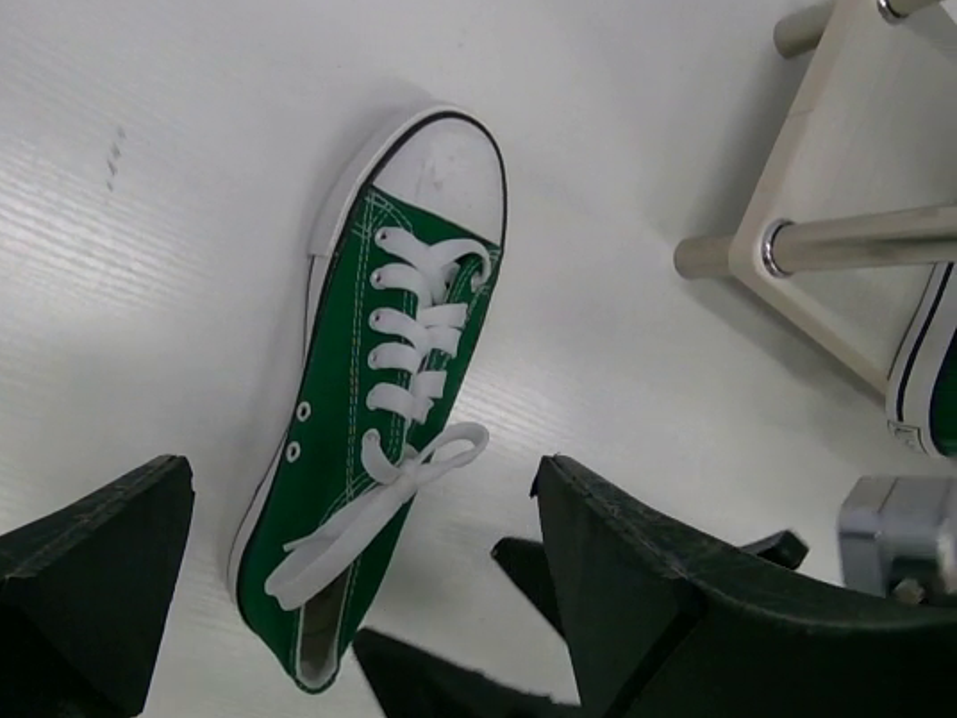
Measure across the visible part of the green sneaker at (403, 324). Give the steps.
Actual size ≈ 28.2 cm
Edges: (305, 690), (460, 112)
Apparent size = √((460 − 305)² + (690 − 112)²) = 598 px
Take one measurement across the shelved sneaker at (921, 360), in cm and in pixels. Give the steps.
Actual size ≈ 8.9 cm
Edges: (921, 299), (921, 450)
Apparent size = 450 − 299 = 151 px
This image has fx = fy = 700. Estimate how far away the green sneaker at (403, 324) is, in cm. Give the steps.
Depth = focal length × actual size / apparent size = 700 × 28.2 / 598 = 33.0 cm
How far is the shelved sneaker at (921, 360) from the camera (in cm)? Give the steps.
Depth = focal length × actual size / apparent size = 700 × 8.9 / 151 = 41.3 cm
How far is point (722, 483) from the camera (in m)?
0.451
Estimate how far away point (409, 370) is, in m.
0.310
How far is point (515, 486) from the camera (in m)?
0.389
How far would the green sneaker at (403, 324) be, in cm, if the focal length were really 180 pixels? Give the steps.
Depth = focal length × actual size / apparent size = 180 × 28.2 / 598 = 8.5 cm
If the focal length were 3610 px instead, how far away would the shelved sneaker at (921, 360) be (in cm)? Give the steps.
Depth = focal length × actual size / apparent size = 3610 × 8.9 / 151 = 212.8 cm
